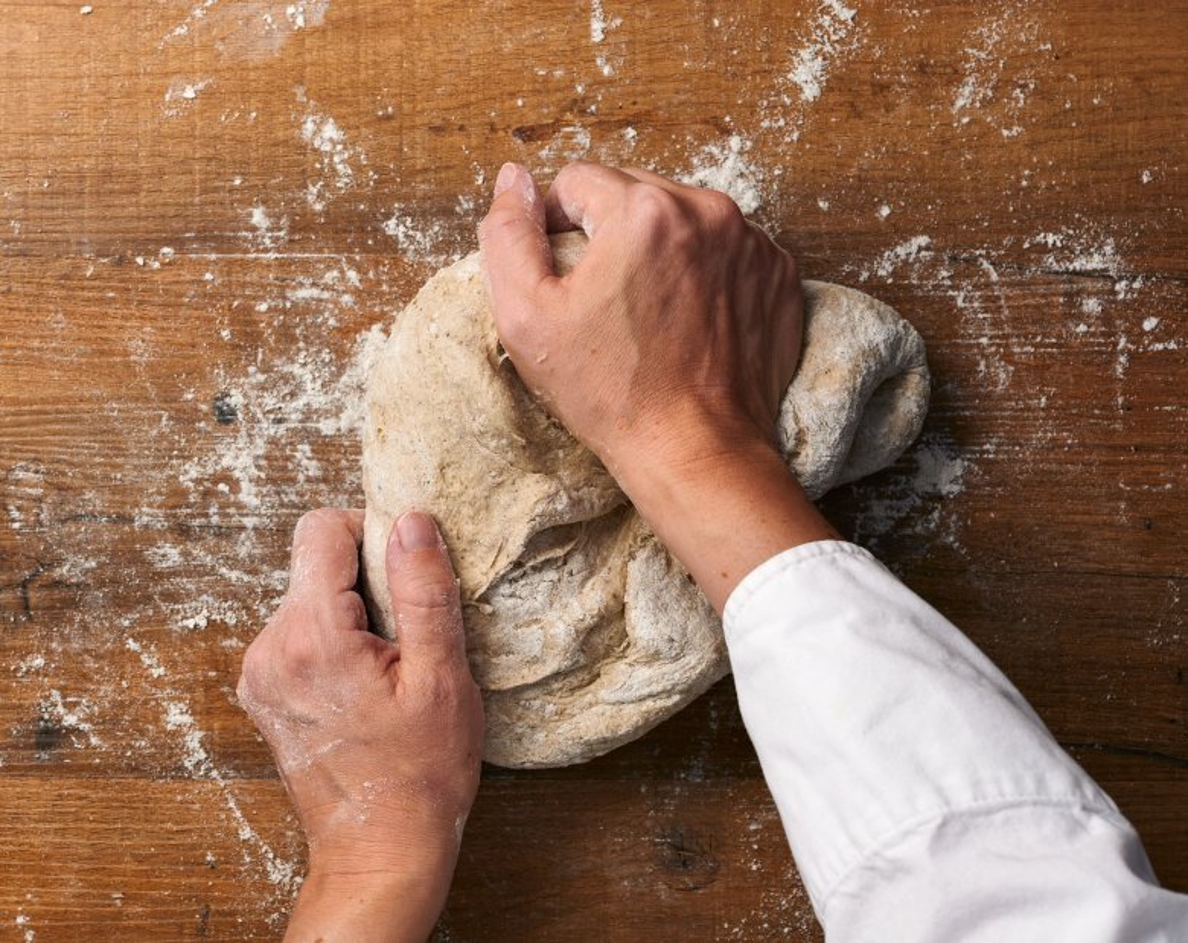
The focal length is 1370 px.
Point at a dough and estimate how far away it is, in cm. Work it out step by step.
Pixel: (568, 517)
Opposite edges: (367, 599), (925, 380)
Size in pixels = sqrt((925 - 367)**2 + (599 - 380)**2) = 599 px
Actual size ~ 23.0 cm
Distance from the camera = focal length * actual size / size in pixels = 1370 * 23.0 / 599 = 52.6 cm
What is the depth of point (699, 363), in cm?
49.5
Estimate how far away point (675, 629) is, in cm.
52.5
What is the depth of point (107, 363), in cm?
59.2
